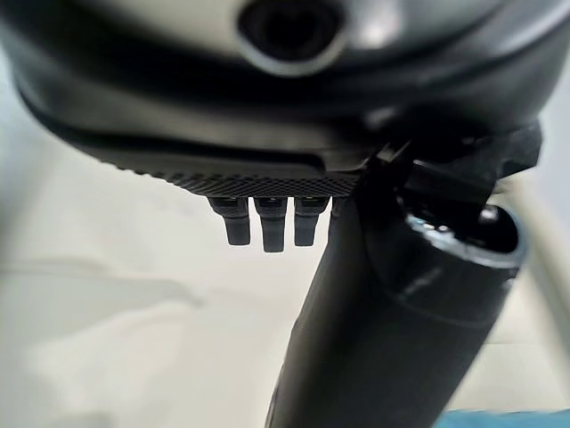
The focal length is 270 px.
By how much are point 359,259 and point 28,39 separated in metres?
0.074

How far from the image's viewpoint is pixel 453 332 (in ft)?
0.191

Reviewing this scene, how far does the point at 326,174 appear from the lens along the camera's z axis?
0.071 m

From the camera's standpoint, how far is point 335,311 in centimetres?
7.0

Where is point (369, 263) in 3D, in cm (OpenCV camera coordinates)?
(1.6, 0.9, 6.1)

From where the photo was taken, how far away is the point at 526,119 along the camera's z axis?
0.189 ft

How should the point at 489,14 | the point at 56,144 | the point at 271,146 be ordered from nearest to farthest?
the point at 489,14 < the point at 271,146 < the point at 56,144

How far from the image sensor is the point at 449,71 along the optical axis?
0.152ft

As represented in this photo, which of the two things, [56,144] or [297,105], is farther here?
[56,144]

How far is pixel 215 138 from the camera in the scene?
0.059m

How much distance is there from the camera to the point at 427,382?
6.5cm

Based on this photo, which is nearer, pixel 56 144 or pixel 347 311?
pixel 347 311

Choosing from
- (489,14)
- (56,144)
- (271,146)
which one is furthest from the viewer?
(56,144)

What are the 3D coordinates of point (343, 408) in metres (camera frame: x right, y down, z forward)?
(0.013, 0.051, 0.075)

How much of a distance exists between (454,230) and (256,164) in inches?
1.85

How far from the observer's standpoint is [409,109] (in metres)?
0.052

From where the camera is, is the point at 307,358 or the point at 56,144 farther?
the point at 56,144

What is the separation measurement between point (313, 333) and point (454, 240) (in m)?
0.046

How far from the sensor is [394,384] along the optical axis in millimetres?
67

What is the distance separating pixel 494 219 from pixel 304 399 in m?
0.072

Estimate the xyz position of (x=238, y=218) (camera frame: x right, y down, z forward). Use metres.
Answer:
(-0.030, -0.003, 0.135)

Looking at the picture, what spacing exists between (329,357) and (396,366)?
0.017 m
